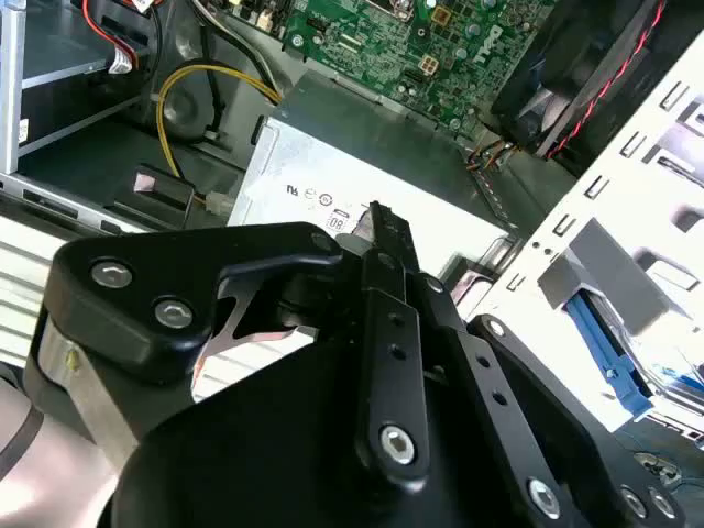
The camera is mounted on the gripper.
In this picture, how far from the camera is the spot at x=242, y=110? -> about 347 millimetres
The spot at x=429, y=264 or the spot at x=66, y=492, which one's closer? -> the spot at x=429, y=264
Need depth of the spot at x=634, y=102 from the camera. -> about 180 millimetres
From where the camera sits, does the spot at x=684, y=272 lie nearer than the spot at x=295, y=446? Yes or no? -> no
